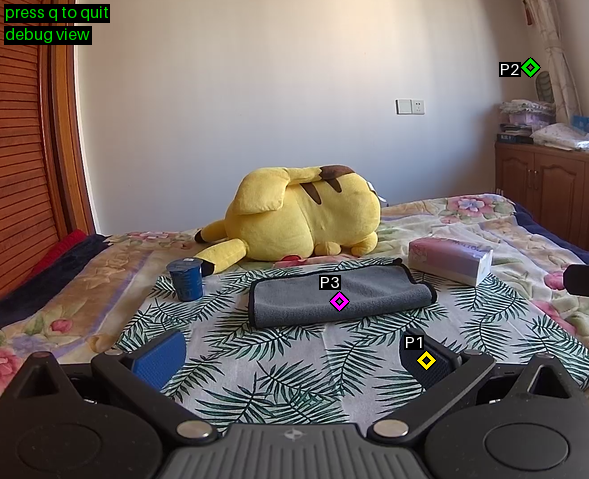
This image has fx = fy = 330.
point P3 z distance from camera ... 520 mm
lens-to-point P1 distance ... 104 mm
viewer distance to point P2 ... 1579 mm
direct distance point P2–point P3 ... 2231 mm
